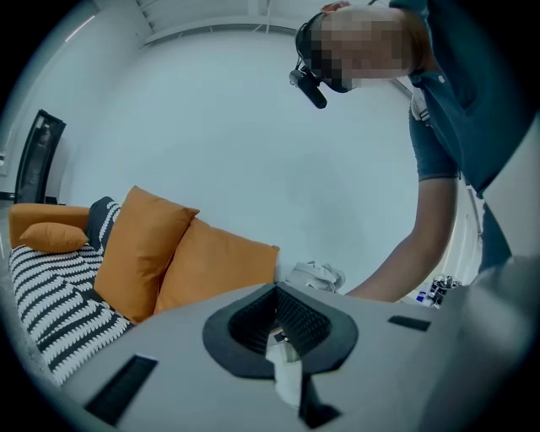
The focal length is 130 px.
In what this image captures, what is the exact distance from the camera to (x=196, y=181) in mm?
529

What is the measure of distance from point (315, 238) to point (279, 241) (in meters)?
0.160

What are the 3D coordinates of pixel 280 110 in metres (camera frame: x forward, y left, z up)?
(0.557, -0.049, 0.573)

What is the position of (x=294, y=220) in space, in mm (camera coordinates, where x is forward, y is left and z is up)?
(548, -103, -12)

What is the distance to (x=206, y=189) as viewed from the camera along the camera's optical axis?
531 mm

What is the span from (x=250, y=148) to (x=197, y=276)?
1.824 ft

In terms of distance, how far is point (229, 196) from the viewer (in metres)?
0.537

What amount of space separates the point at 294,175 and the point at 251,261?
40.5cm

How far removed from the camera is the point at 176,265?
33.4 centimetres

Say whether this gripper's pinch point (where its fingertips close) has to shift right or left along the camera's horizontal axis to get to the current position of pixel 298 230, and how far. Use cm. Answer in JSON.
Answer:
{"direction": "right", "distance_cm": 11.0}

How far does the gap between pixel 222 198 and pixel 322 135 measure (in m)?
0.588

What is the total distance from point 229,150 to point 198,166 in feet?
0.546

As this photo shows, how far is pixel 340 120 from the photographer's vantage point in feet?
1.869

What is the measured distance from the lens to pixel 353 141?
1.873 ft

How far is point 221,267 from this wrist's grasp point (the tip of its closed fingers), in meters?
0.324

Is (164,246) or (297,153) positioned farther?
(297,153)

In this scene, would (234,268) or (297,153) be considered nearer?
(234,268)

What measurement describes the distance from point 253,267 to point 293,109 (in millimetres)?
788

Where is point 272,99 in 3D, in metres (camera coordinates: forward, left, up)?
(0.555, -0.005, 0.659)

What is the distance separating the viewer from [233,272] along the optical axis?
0.377 m

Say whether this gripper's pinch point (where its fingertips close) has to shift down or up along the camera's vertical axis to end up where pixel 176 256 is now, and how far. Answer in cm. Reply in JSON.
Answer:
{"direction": "down", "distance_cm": 7.4}

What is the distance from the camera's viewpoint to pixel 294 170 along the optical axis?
0.554 metres

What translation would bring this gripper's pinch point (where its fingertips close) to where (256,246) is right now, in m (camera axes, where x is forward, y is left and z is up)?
(0.351, 0.064, -0.053)

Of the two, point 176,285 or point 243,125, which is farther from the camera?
point 243,125

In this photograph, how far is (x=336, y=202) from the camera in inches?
22.00
